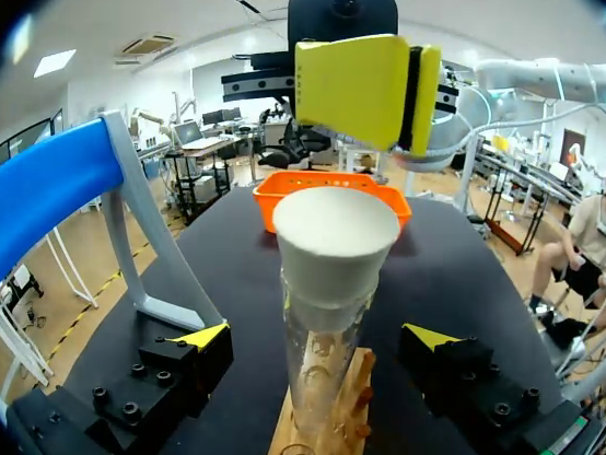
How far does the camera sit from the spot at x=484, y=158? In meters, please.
1.904 meters.
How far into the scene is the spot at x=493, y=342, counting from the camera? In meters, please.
0.204 meters.
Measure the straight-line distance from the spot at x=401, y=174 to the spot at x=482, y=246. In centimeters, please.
345.2 centimeters.
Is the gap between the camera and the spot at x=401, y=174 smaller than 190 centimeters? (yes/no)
No.
